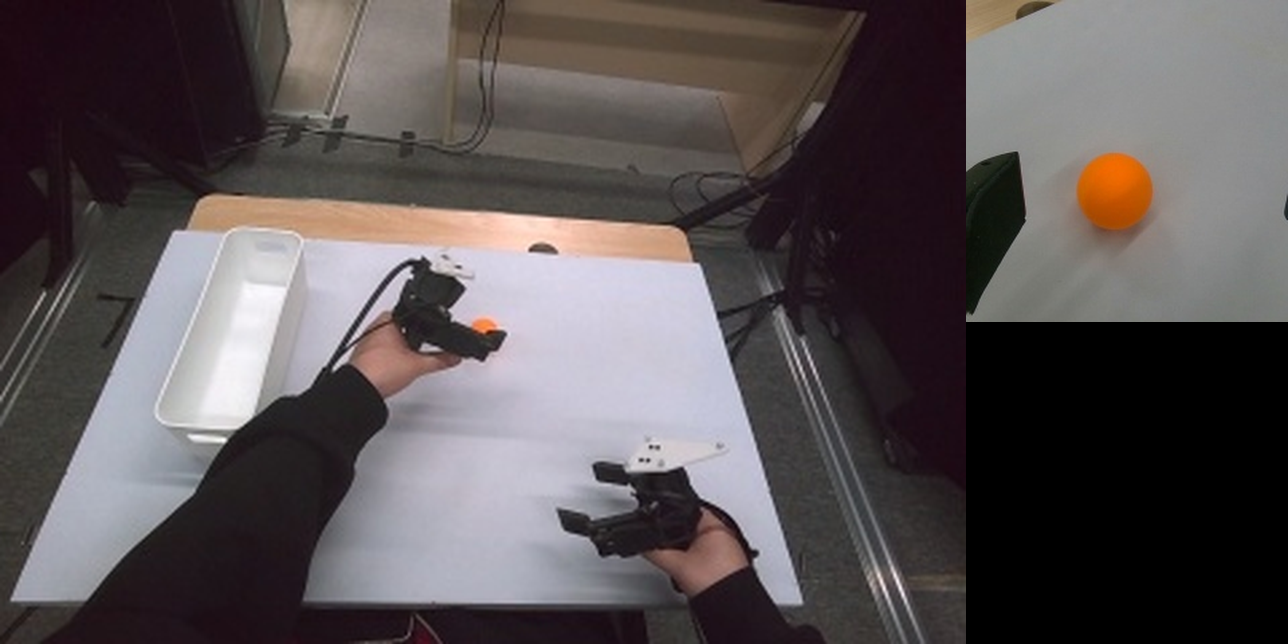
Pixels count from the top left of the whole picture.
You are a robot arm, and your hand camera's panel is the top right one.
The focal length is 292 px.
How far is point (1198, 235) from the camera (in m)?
0.17
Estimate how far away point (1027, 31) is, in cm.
24.1
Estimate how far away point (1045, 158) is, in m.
0.18
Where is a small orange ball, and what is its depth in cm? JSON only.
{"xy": [1114, 192], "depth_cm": 14.2}
